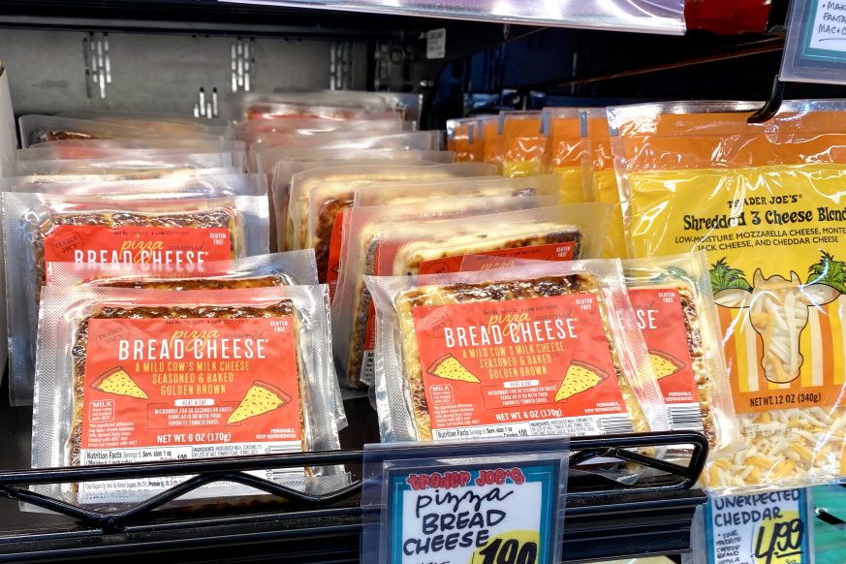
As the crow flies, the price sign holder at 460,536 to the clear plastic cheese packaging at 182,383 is 15.0 centimetres.
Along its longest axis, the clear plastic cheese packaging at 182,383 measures 14.6 centimetres.
